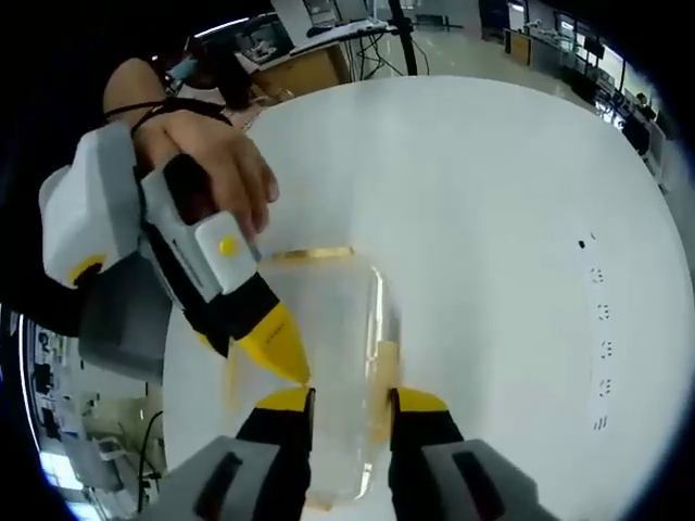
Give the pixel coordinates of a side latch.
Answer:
(383, 369)

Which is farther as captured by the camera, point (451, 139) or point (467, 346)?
point (451, 139)

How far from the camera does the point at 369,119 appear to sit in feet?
1.08

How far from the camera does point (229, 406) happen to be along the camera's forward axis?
0.695 ft

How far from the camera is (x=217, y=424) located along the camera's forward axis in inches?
8.13

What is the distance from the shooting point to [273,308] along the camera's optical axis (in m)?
0.10

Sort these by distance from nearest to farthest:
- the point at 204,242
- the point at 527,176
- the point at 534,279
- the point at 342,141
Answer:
1. the point at 204,242
2. the point at 534,279
3. the point at 527,176
4. the point at 342,141

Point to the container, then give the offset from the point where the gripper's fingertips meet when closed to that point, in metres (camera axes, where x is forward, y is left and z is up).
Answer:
(327,358), offset (0.079, 0.031, -0.021)

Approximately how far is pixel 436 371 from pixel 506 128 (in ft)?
1.29

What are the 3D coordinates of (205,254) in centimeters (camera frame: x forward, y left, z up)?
(7.6, 5.6, 0.9)

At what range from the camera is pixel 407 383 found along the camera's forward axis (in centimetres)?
18.0

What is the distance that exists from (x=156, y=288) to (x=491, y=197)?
52.0cm

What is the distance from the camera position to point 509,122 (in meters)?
0.26

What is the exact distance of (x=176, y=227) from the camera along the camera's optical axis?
70 millimetres

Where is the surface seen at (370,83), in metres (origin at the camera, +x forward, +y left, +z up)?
(0.407, -0.054, 0.482)

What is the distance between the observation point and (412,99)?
33.5 centimetres

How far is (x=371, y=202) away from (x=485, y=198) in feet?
0.45

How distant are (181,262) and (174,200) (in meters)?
0.03

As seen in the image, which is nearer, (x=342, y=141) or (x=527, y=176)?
(x=527, y=176)
